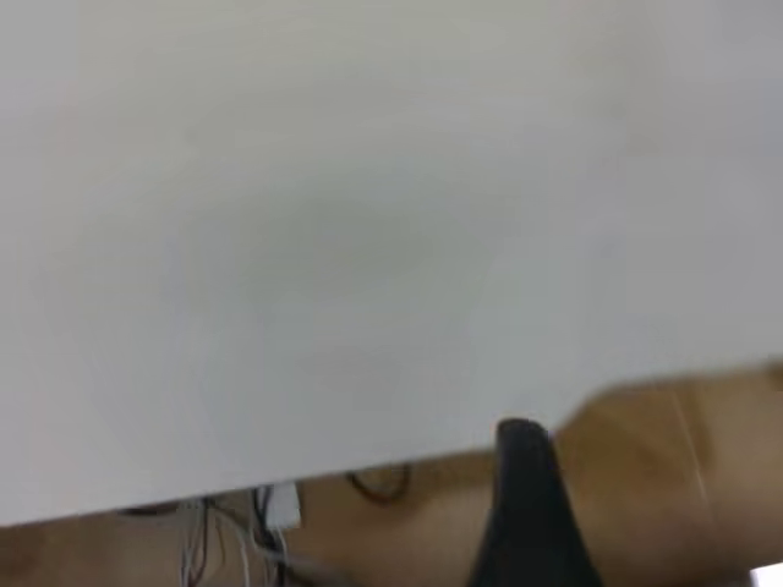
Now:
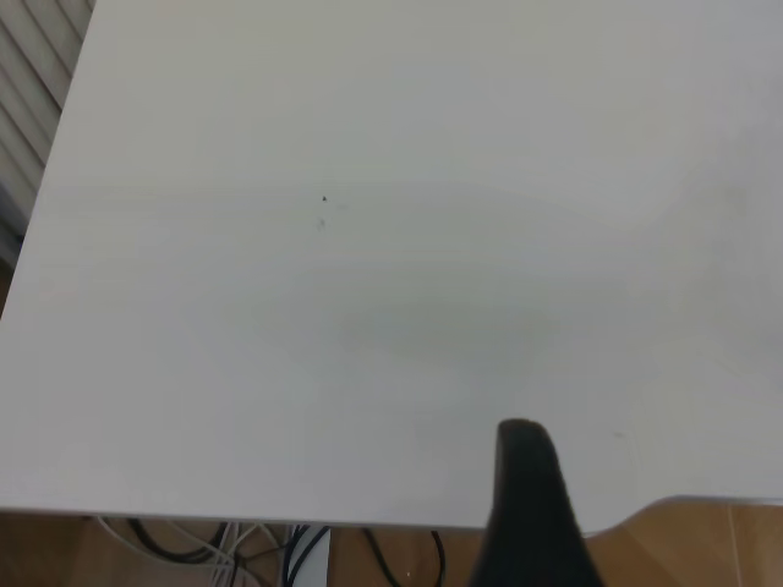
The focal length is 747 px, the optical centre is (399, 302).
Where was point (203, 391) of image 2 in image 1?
[116, 377]
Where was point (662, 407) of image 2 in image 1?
[584, 298]
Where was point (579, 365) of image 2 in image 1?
[497, 271]
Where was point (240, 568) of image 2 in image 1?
[210, 508]
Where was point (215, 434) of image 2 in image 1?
[139, 419]
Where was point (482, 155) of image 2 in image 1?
[360, 64]
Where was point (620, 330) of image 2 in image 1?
[533, 228]
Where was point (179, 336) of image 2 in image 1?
[75, 324]
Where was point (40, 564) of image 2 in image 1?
[7, 546]
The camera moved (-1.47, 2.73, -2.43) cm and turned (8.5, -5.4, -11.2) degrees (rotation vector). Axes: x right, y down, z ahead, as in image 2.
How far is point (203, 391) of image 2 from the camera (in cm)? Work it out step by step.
In image 1: (116, 377)
Lens distortion: small
Corrected for the turn = (116, 377) rotated by (-8.5, 5.4, 11.2) degrees = (169, 437)
Disparity in y = 437 - 391 = 46 px
Pixels from centre = 437 - 302 = 135 px
Depth = (focal length * move down - pixels from centre * move ahead) / disparity = (747 * 2.73 - 135 * (-2.43)) / 46 = (2039.31 - (-328.05)) / 46 = 2367.36 / 46 = 51.5 cm
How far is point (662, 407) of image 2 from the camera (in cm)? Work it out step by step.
In image 1: (584, 298)
Lens distortion: small
Corrected for the turn = (584, 298) rotated by (-8.5, 5.4, 11.2) degrees = (650, 455)
Disparity in y = 455 - 407 = 48 px
Pixels from centre = 455 - 302 = 153 px
Depth = (focal length * move down - pixels from centre * move ahead) / disparity = (747 * 2.73 - 153 * (-2.43)) / 48 = (2039.31 - (-371.79)) / 48 = 2411.1 / 48 = 50.2 cm
